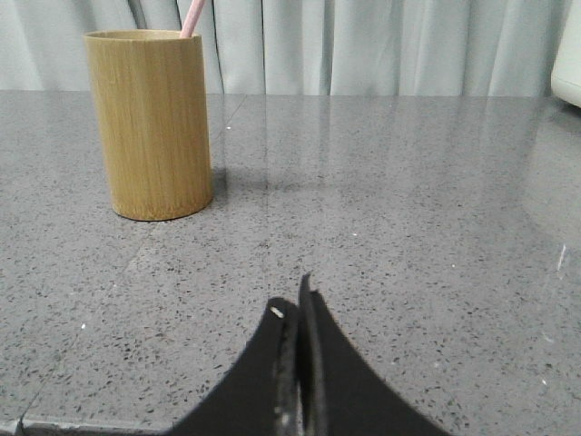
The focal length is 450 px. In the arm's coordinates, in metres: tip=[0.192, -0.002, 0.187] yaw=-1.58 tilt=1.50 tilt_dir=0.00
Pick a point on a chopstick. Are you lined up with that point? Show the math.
Chopstick: at (192, 15)
Going straight down, the gripper lands: below the picture
Gap right in the picture ≈ -0.067 m
Gap up in the picture ≈ 0.238 m
Picture right, in the arm's axes = (cos(yaw), sin(yaw)) = (cos(-1.58), sin(-1.58)) = (-0.009, -1.000)
Picture up, in the arm's axes = (-sin(yaw), cos(yaw)) = (1.000, -0.009)
Move = gap right · picture right + gap up · picture up = -0.067 · (-0.009, -1.000) + 0.238 · (1.000, -0.009) = (0.239, 0.065) m
New position = tip + move = (0.192, -0.002) + (0.239, 0.065) = (0.431, 0.063) m
Distance to move = √(0.239² + 0.065²) = 0.248 m
Lined up (within 0.02 m)? 0.248 ≥ 0.02, so no
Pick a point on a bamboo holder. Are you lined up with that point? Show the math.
Bamboo holder: at (150, 125)
Going straight down, the gripper lands: below the picture
Gap right in the picture ≈ -0.101 m
Gap up in the picture ≈ 0.213 m
Picture right, in the arm's axes = (cos(yaw), sin(yaw)) = (cos(-1.58), sin(-1.58)) = (-0.009, -1.000)
Picture up, in the arm's axes = (-sin(yaw), cos(yaw)) = (1.000, -0.009)
Move = gap right · picture right + gap up · picture up = -0.101 · (-0.009, -1.000) + 0.213 · (1.000, -0.009) = (0.214, 0.099) m
New position = tip + move = (0.192, -0.002) + (0.214, 0.099) = (0.406, 0.097) m
Distance to move = √(0.214² + 0.099²) = 0.236 m
Lined up (within 0.02 m)? 0.236 ≥ 0.02, so no
